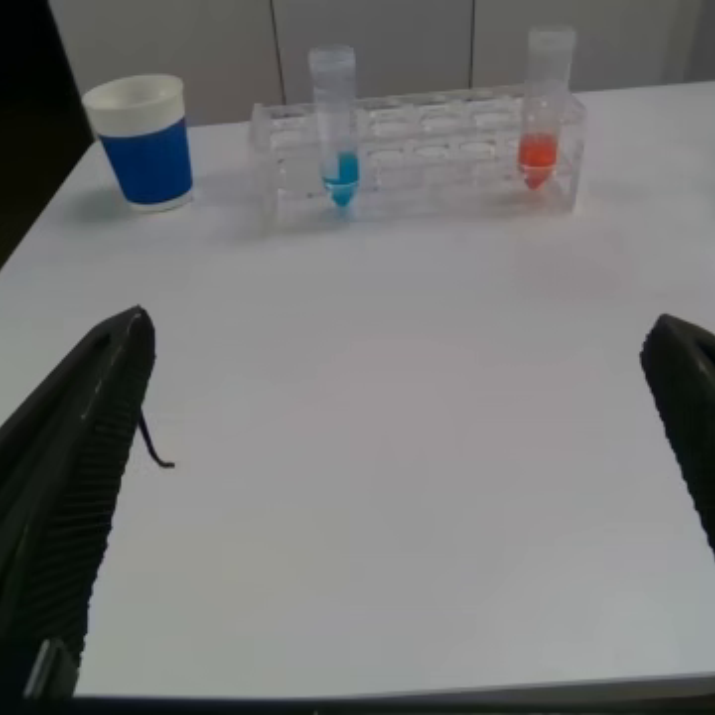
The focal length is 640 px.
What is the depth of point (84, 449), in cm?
8.6
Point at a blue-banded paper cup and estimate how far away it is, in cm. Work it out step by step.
Location: (136, 108)
Endpoints: (131, 78), (145, 211)
Size in pixels = sqrt((145 - 131)^2 + (211 - 78)^2) = 134 px
Real size: about 10.7 cm
Depth = focal length * real size / size in pixels = 640 * 10.7 / 134 = 51.1 cm
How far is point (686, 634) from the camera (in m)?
0.242
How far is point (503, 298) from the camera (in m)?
0.408
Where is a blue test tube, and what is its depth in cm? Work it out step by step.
Location: (330, 58)
Endpoints: (331, 46), (339, 204)
Size in pixels = sqrt((339 - 331)^2 + (204 - 46)^2) = 158 px
Real size: about 10.9 cm
Depth = focal length * real size / size in pixels = 640 * 10.9 / 158 = 44.2 cm
